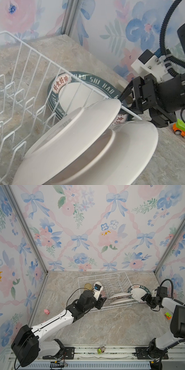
### Which sits in front relative to the camera, the spot at pixel x=122, y=136 or the spot at pixel x=143, y=11?
The closer one is the spot at pixel x=122, y=136.

### Which sits in front relative to the camera, the spot at pixel x=63, y=86 or the spot at pixel x=151, y=116?
The closer one is the spot at pixel x=151, y=116.

### Which sits in front relative to the camera, the spot at pixel x=184, y=36 or the spot at pixel x=162, y=162?
The closer one is the spot at pixel x=184, y=36.

### What's the as-the-crow-flies distance from the spot at pixel x=63, y=86 to the spot at pixel x=122, y=136? Round it.
It comes to 30 centimeters.

### Depth reading at the spot at pixel x=174, y=179? Round it.
About 45 centimeters.

